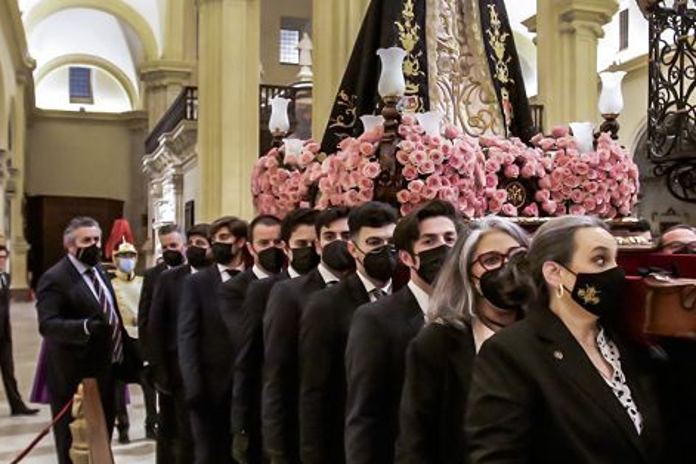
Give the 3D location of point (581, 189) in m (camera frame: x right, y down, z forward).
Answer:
(1.20, -0.22, 4.76)

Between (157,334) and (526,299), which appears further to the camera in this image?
(157,334)

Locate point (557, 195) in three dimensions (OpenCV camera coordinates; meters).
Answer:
(1.08, -0.19, 4.74)

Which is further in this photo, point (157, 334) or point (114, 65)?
point (114, 65)

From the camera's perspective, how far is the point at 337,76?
822 centimetres

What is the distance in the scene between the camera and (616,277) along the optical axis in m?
2.03

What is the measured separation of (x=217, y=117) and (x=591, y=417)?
50.0 feet

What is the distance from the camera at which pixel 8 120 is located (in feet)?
89.3

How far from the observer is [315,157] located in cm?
520

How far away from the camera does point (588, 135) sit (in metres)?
5.05

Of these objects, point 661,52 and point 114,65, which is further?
point 114,65

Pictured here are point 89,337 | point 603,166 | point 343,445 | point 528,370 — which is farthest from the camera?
point 89,337

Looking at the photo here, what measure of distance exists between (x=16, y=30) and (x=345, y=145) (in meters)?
24.2

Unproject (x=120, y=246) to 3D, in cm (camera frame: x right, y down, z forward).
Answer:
(-311, 19, 1338)

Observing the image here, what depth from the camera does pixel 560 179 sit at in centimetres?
471

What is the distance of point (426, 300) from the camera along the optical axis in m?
2.99

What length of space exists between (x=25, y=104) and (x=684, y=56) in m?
31.2

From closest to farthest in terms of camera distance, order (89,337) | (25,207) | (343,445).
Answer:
1. (343,445)
2. (89,337)
3. (25,207)

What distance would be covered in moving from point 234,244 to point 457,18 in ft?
5.87

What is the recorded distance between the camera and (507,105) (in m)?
5.39

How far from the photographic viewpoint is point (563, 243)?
81.0 inches

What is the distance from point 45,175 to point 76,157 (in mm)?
1296

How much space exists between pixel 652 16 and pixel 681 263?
464cm
